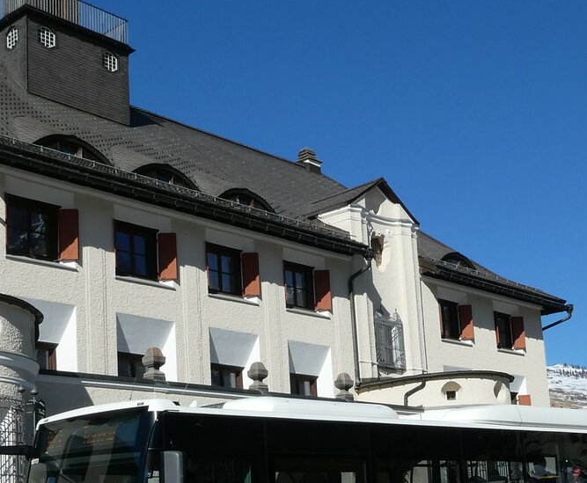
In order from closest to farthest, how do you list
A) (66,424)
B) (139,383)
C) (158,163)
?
(66,424), (139,383), (158,163)

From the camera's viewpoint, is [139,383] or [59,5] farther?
[59,5]

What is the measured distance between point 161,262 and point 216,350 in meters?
2.54

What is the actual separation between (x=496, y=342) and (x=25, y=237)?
18.1 meters

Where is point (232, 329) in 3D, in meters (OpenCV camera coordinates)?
(-1.48, 2.15, 26.67)

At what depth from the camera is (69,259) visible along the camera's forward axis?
925 inches

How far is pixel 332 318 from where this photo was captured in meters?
29.6

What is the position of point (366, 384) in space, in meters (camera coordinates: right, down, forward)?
(1.96, 3.86, 29.21)

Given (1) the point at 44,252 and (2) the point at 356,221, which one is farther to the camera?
(2) the point at 356,221

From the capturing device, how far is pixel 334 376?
28.9 metres

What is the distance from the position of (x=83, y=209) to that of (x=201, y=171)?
5.99 metres

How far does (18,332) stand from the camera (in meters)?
18.5

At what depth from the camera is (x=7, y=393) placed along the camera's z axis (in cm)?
1800

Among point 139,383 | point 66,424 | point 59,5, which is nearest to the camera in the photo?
point 66,424

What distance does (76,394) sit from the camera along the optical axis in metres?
20.6

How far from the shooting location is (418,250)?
34005 mm

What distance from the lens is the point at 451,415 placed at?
14.8 metres

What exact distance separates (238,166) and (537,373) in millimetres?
12541

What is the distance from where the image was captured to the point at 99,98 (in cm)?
3057

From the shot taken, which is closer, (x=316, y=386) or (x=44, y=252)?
(x=44, y=252)

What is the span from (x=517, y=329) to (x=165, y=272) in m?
16.0

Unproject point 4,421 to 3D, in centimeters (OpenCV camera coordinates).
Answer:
(-470, 294, 1789)

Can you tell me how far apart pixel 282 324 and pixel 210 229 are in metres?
3.25
